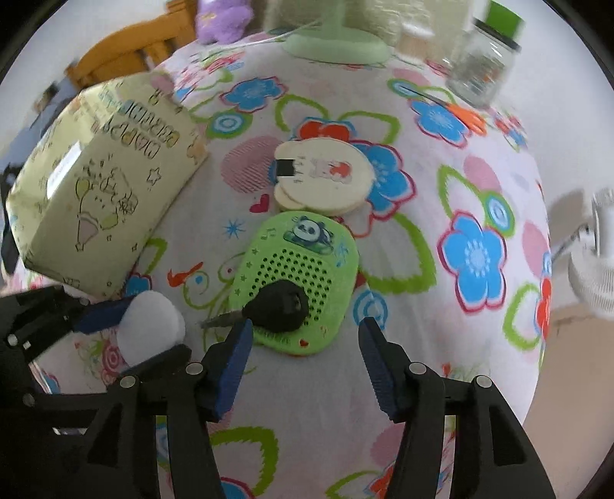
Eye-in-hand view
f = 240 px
Input: Quick check: how far is the point at x=390, y=378 from the point at x=405, y=157, in meters? Reply in plain English.
Output: It comes to 0.186 metres.
Input: Quick one: the point at x=404, y=386 or the point at x=313, y=130, which is farther out from the camera? Reply in plain English.
Output: The point at x=313, y=130, by depth.
Input: Tell which is farther away: the point at x=390, y=378 or the point at x=312, y=144. Reply in plain English.
Output: That would be the point at x=312, y=144.
Input: the point at x=421, y=91 vs the point at x=405, y=157, which is further away
Reply in plain English.
Output: The more distant is the point at x=421, y=91.
Input: Depth reading at the point at x=154, y=173, in meters? Reply in plain English.
Output: Maybe 0.137 metres.
Input: Estimate the true distance between the point at x=312, y=144 and the point at x=404, y=386. (in meters) Reply in plain English.
Output: Around 0.180 metres.
